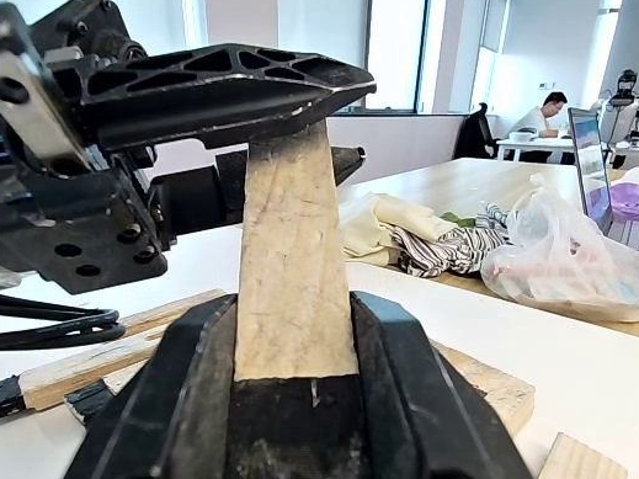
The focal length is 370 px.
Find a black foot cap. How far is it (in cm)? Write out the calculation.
Position in the image: (297, 437)
Opposite edges: (228, 447), (365, 443)
Size in pixels = sqrt((365 - 228)**2 + (447 - 443)**2) = 137 px
Actual size ~ 2.8 cm
Depth = focal length * actual size / size in pixels = 370 * 2.8 / 137 = 7.6 cm
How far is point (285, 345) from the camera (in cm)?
9.0
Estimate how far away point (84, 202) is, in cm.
9.6
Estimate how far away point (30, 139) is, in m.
0.087
